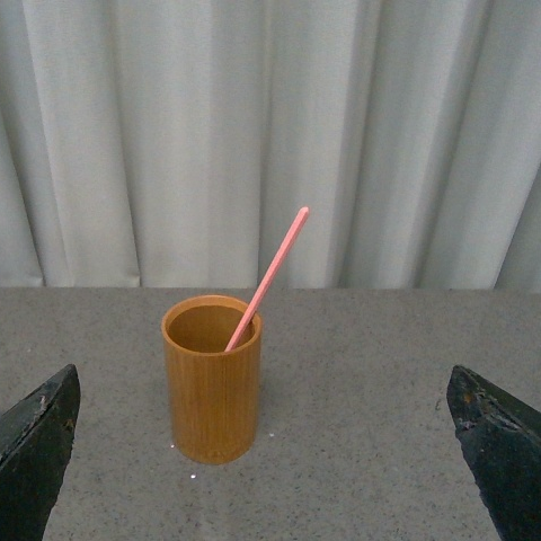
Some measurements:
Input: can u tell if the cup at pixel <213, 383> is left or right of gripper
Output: Left.
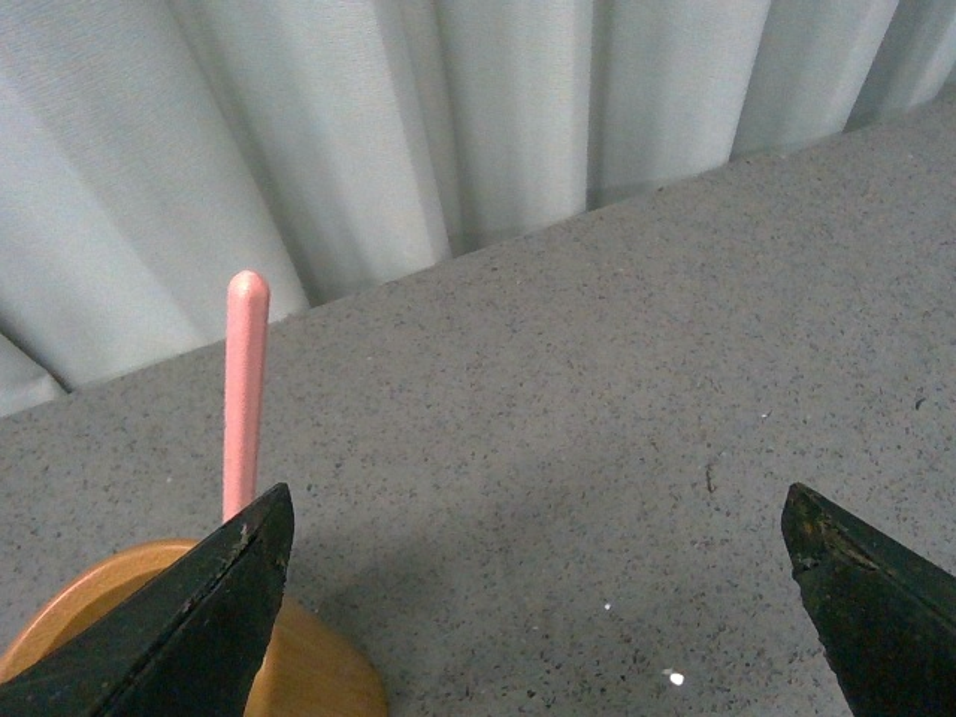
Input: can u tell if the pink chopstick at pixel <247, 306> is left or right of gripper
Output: Left.
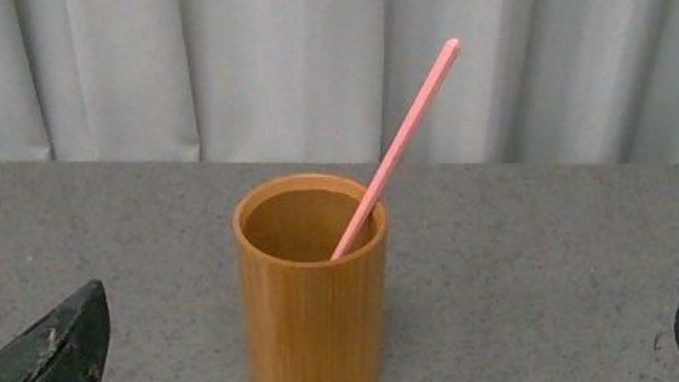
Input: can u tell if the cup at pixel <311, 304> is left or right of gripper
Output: Left.
